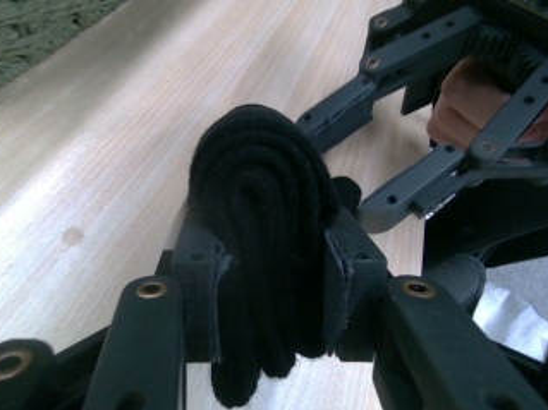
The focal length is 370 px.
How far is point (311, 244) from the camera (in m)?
0.088
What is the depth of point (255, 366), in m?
0.086
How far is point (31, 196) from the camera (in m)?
0.118
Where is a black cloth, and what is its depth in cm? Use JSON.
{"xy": [261, 196], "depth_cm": 8.6}
